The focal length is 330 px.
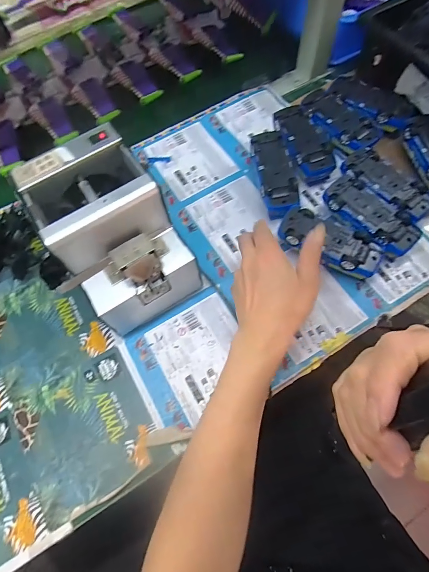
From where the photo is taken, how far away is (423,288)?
16.61 inches

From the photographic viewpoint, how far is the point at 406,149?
492 millimetres

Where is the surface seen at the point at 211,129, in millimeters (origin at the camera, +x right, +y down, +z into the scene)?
(-6, -270, 566)

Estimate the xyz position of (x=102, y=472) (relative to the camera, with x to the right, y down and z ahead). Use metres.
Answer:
(-0.122, 0.203, 0.358)

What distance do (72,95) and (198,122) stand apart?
0.239 meters

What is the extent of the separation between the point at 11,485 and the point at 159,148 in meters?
0.509

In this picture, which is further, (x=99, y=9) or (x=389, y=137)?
(x=99, y=9)

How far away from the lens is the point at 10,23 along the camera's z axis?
28.63 inches

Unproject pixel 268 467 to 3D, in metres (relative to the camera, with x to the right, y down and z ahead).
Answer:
(0.085, 0.285, 0.515)

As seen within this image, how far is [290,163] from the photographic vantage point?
0.466 meters

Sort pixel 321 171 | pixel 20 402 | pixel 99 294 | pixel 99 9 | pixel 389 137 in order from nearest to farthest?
1. pixel 99 294
2. pixel 20 402
3. pixel 321 171
4. pixel 389 137
5. pixel 99 9

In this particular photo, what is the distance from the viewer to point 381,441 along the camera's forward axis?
17.8 centimetres

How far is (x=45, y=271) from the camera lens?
0.420m

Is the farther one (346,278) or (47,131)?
(47,131)

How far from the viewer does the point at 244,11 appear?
657mm

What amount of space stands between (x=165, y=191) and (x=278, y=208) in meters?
0.184

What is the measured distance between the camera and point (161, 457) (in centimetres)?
35.9

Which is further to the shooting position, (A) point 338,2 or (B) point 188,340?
(A) point 338,2

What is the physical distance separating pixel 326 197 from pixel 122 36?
566 mm

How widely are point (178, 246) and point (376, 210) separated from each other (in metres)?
0.263

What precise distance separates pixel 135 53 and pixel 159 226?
476 mm

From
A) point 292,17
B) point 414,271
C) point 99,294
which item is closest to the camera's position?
point 99,294

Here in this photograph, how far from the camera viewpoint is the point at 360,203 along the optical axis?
432 mm
